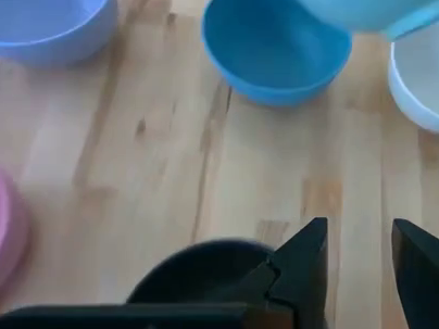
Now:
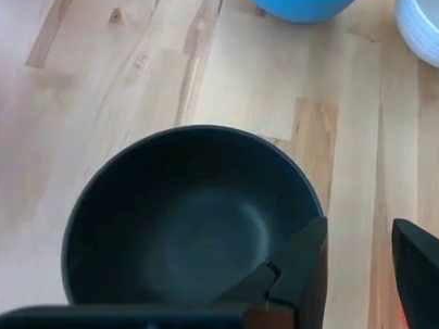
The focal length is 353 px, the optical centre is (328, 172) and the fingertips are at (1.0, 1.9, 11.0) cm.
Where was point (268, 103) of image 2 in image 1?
[277, 187]
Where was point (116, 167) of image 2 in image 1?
[154, 276]
